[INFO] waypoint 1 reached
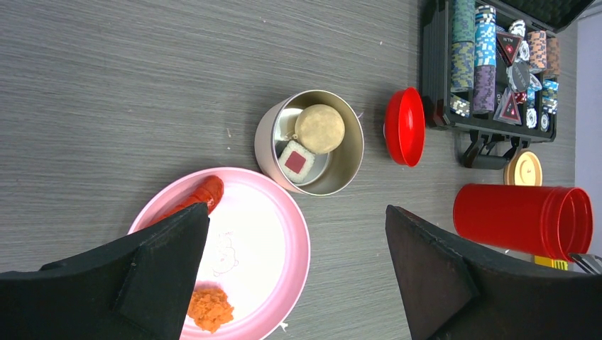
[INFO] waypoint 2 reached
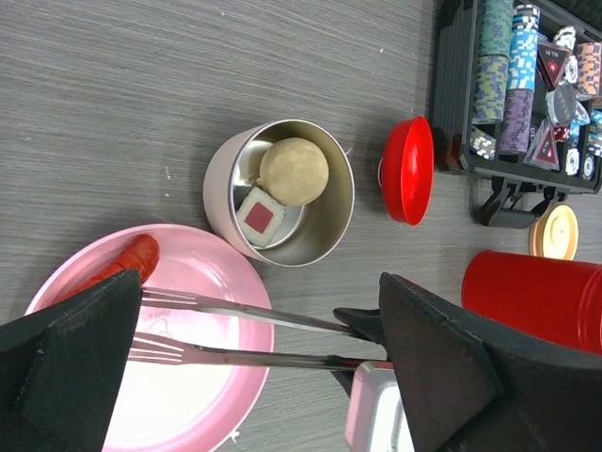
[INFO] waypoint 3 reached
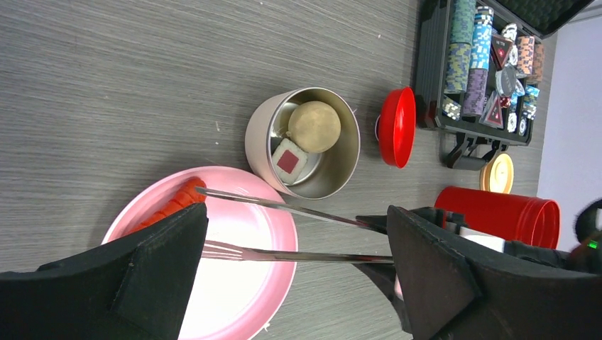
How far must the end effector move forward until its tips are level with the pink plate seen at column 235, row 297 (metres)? The approach depth from the fingertips to the pink plate seen at column 235, row 297 is about 0.029m.
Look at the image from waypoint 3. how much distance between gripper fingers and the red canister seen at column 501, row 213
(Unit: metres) From the end effector fingertips to the red canister seen at column 501, row 213 it is 0.438m.
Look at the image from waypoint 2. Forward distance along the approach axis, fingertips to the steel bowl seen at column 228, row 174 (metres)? For the fingertips to be even with the steel bowl seen at column 228, row 174, the arm must advance 0.134m.
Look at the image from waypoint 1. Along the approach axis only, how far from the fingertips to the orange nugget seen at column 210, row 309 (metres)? The forward distance from the fingertips along the approach axis to the orange nugget seen at column 210, row 309 is 0.007m.
